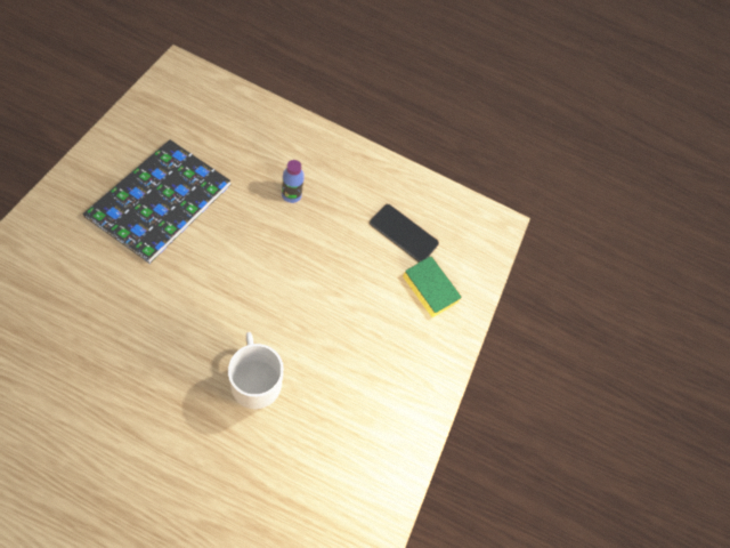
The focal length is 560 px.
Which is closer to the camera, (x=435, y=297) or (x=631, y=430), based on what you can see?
(x=435, y=297)

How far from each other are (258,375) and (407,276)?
359 millimetres

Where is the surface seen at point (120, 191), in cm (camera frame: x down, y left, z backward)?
(-16.8, 49.6, -113.3)

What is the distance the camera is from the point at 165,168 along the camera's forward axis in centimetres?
117.4

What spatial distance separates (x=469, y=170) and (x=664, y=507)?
1.499 m

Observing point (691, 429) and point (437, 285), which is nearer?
point (437, 285)

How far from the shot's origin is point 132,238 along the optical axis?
3.586 ft

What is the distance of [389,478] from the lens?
0.991m

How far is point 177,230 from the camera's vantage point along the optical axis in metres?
1.117

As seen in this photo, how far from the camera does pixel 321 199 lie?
48.18 inches

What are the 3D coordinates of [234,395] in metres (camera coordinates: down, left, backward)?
(0.215, 0.231, -0.987)

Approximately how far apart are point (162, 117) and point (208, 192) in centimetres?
23.4

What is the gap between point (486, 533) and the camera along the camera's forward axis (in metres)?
1.824

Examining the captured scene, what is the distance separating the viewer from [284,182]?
1151mm

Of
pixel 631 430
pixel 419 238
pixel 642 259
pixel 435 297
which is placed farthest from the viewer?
pixel 642 259

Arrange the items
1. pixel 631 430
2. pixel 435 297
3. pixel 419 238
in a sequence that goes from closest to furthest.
pixel 435 297
pixel 419 238
pixel 631 430

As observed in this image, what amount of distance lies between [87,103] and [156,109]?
128.2cm

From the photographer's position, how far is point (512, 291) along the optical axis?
88.36 inches

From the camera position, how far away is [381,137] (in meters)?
2.479

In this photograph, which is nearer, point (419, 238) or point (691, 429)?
point (419, 238)

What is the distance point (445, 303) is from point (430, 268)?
8.0cm

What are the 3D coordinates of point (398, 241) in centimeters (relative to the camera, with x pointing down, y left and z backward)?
(-7.0, -7.2, -120.0)

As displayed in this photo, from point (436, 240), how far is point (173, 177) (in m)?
0.572
